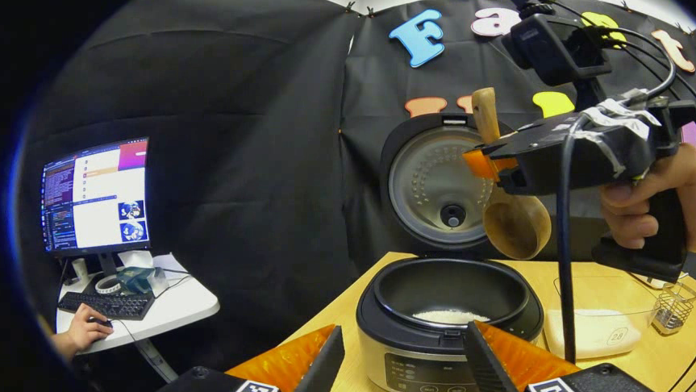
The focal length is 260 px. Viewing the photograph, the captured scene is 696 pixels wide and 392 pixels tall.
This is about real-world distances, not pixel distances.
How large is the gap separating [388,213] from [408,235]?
4.8cm

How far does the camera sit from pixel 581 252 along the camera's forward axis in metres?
0.532

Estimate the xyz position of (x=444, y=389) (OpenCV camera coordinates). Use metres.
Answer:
(0.080, 0.213, 0.166)

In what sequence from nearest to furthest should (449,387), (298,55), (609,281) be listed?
(449,387) < (609,281) < (298,55)

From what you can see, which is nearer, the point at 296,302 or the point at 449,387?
the point at 449,387

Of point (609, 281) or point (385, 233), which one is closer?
point (609, 281)

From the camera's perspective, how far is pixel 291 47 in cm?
83.8

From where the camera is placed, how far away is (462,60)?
73.1cm

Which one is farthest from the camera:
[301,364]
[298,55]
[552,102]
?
[298,55]

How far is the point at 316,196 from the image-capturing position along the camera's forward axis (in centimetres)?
94.0

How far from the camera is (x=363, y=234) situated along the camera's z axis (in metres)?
0.947

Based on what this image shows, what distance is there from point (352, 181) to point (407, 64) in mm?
563

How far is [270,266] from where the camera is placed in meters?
0.863

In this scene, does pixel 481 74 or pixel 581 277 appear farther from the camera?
pixel 481 74

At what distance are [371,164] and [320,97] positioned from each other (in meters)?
0.375

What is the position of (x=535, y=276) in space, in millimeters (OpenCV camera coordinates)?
(488, 239, 513)

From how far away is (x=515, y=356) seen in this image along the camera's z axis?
2.85 inches

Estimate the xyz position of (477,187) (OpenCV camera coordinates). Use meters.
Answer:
(0.180, -0.017, 0.328)

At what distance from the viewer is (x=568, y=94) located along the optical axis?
504mm

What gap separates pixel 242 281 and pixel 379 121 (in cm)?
80.8

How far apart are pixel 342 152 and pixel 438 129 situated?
0.683 metres

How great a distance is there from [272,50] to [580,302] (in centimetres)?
126.8

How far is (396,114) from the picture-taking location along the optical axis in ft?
2.841
